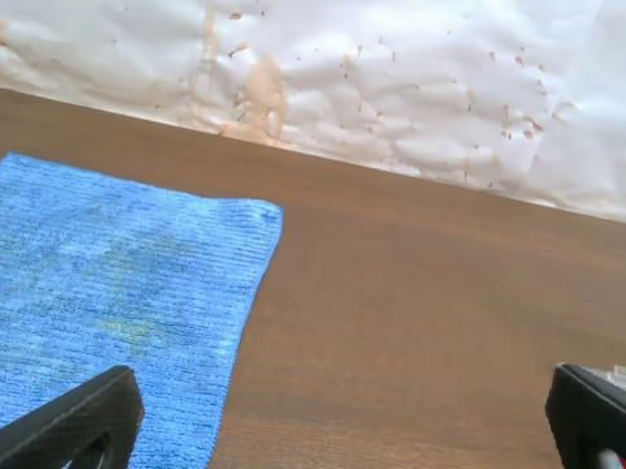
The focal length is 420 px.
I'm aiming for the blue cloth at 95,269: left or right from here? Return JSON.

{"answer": "left"}

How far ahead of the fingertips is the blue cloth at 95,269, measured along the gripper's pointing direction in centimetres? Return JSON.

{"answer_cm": 20.3}

